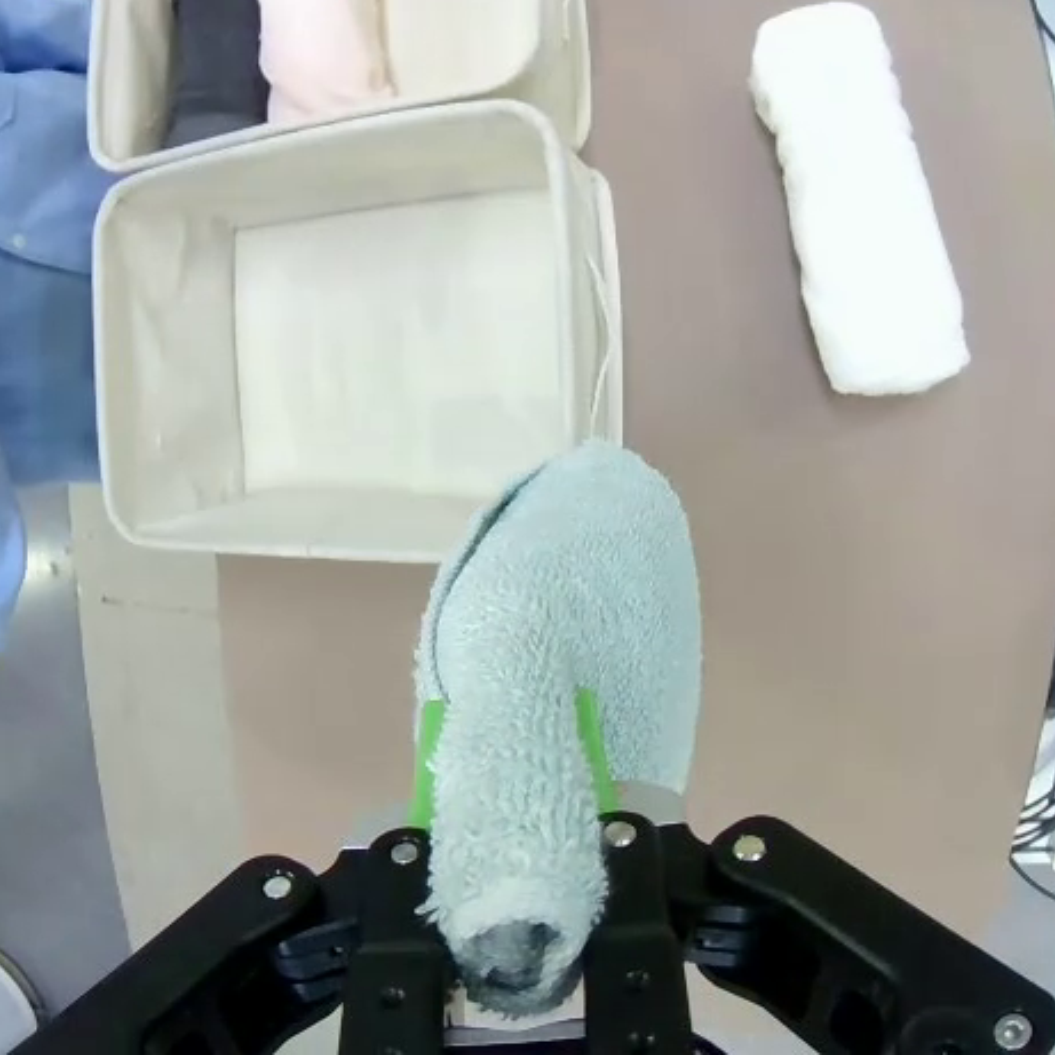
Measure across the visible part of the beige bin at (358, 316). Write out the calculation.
True span ≈ 22.5 cm
Edges: (348, 121), (367, 560)
Span in pixels = √((367 − 348)² + (560 − 121)²) = 439 px
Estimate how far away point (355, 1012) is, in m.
0.078
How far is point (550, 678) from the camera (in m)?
0.139
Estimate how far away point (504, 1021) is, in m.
0.081
